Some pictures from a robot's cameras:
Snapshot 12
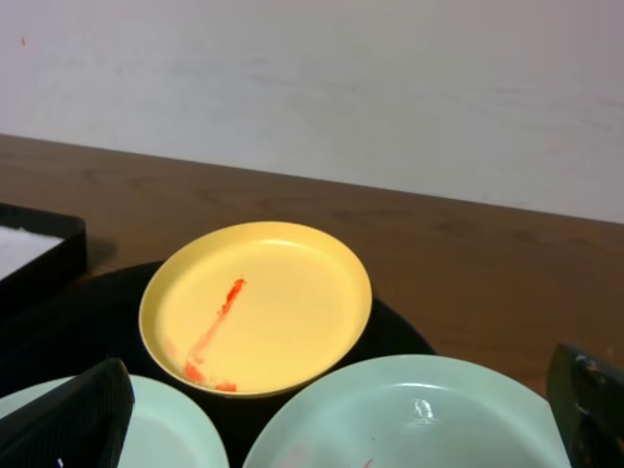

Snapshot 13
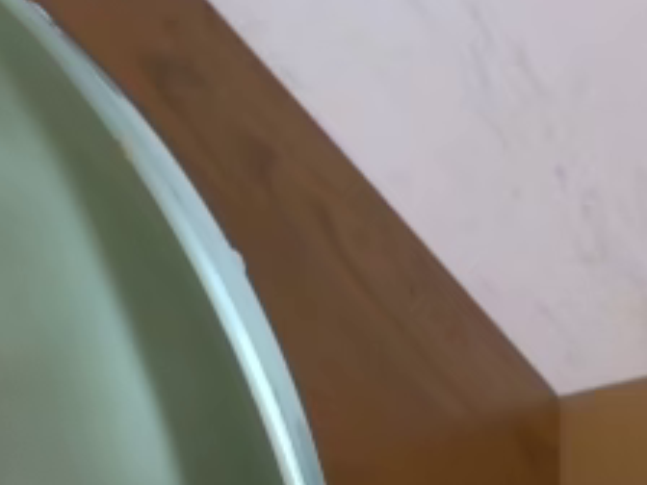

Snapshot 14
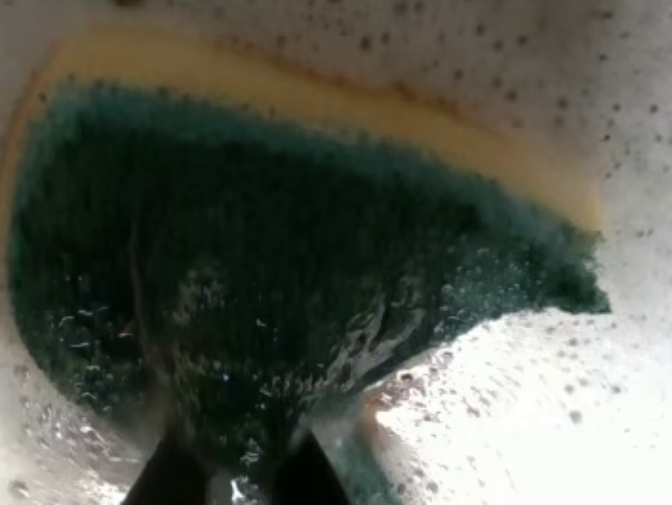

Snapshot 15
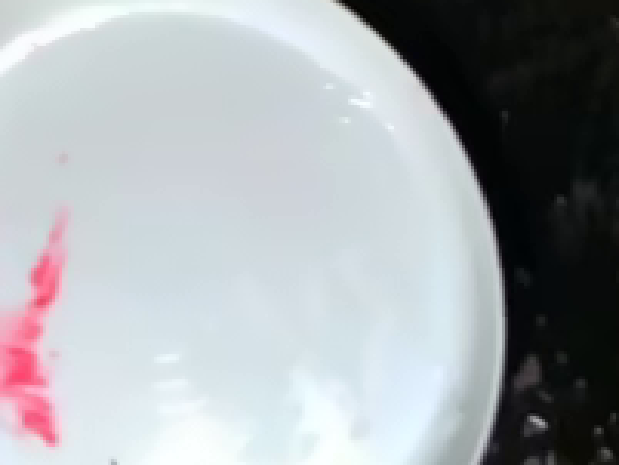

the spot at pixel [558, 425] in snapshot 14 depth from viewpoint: 4.2 in.
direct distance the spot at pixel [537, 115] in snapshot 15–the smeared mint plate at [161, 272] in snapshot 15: 4.1 in.
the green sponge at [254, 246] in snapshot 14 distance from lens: 3.0 in.
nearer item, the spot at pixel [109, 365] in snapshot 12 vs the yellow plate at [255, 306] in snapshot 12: The spot at pixel [109, 365] in snapshot 12.
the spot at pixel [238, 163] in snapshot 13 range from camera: 23.8 in.
